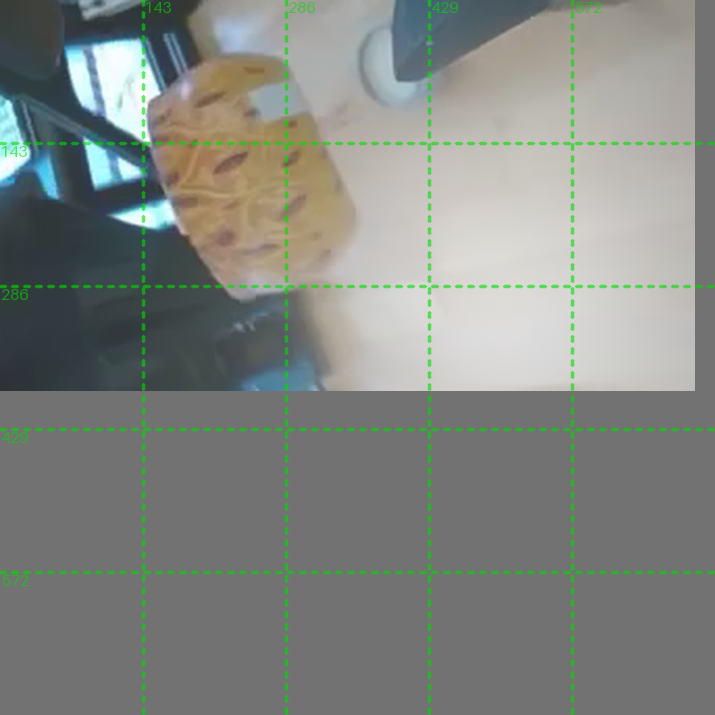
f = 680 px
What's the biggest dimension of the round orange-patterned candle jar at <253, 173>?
around 2.3 inches

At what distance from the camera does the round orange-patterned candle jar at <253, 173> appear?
Roughly 5.9 inches.

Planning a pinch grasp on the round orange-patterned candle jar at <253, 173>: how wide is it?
1.5 inches, roughly.

